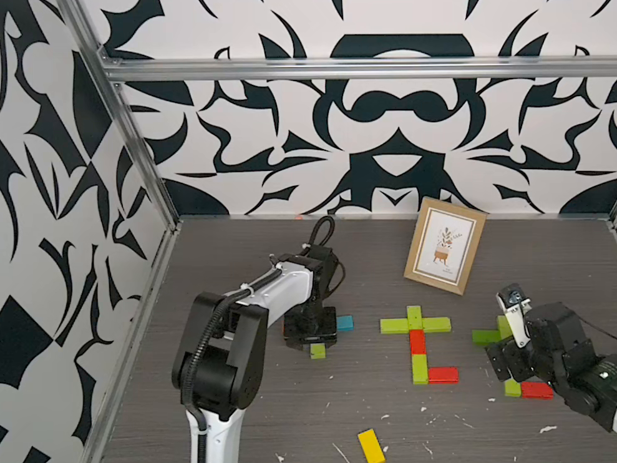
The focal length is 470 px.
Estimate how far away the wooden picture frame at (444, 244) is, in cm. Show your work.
Endpoints: (431, 286), (456, 203)
Real span ≈ 19.5 cm
Span in pixels = √((456 - 431)² + (286 - 203)²) = 87 px
Depth = focal length · real span / span in pixels = 470 · 19.5 / 87 = 105.3 cm
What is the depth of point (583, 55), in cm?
94.3
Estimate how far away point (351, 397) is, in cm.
93.3
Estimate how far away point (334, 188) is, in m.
1.204
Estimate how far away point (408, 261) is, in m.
1.081
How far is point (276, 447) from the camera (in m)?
0.873
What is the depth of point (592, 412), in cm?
56.0
